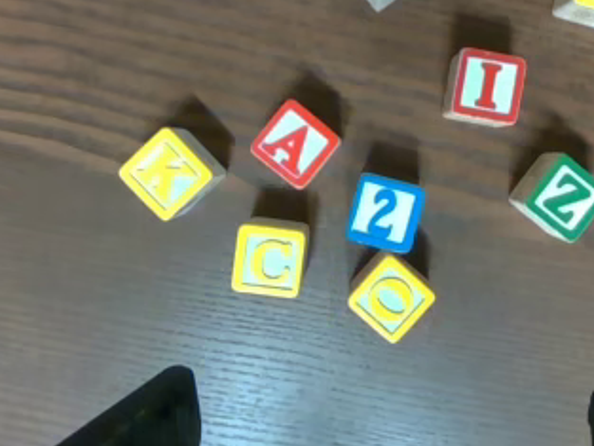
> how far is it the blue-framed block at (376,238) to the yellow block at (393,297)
They're about 2.8 cm apart.
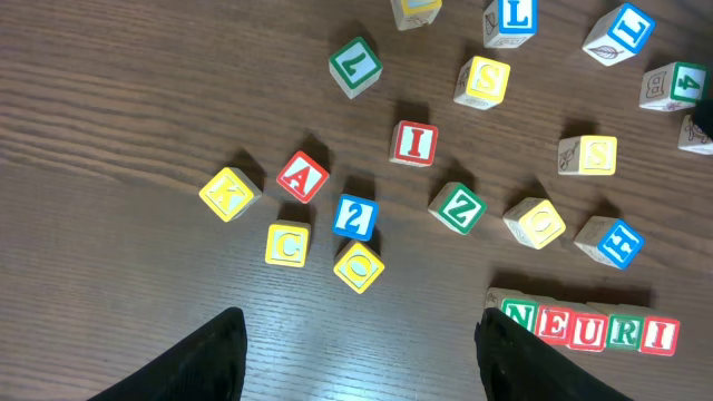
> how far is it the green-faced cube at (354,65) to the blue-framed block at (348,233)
They're about 12.5 cm apart.
